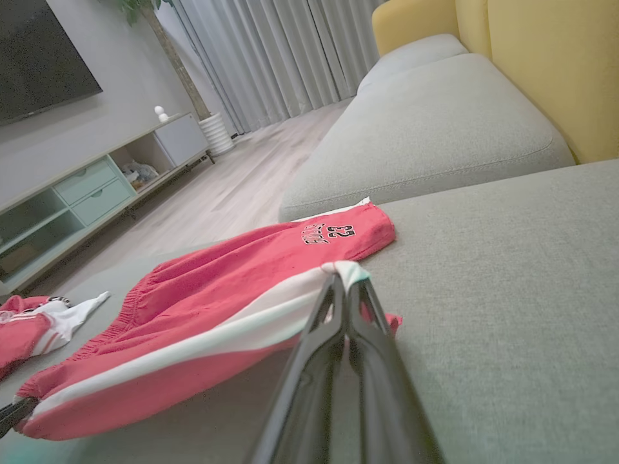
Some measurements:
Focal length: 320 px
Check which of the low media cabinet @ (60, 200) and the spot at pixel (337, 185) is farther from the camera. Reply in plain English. Of the low media cabinet @ (60, 200) and the spot at pixel (337, 185), the more distant from the viewpoint is the low media cabinet @ (60, 200).
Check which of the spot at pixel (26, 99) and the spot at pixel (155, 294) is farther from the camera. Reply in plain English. Of the spot at pixel (26, 99) and the spot at pixel (155, 294), the more distant from the viewpoint is the spot at pixel (26, 99).
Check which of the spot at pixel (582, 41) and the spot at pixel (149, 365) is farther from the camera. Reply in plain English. Of the spot at pixel (582, 41) and the spot at pixel (149, 365), the more distant from the viewpoint is the spot at pixel (582, 41).
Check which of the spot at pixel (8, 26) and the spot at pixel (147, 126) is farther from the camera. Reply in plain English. Of the spot at pixel (8, 26) and the spot at pixel (147, 126), the more distant from the viewpoint is the spot at pixel (147, 126).
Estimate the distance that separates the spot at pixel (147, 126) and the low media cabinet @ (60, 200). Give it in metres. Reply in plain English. Measured point to point, the spot at pixel (147, 126) and the low media cabinet @ (60, 200) are 1.27 m apart.
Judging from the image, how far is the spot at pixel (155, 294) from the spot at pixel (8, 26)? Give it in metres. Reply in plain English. The straight-line distance between the spot at pixel (155, 294) and the spot at pixel (8, 26) is 2.81 m.
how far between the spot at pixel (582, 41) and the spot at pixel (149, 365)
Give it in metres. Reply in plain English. The Euclidean distance from the spot at pixel (582, 41) to the spot at pixel (149, 365) measures 0.66 m.
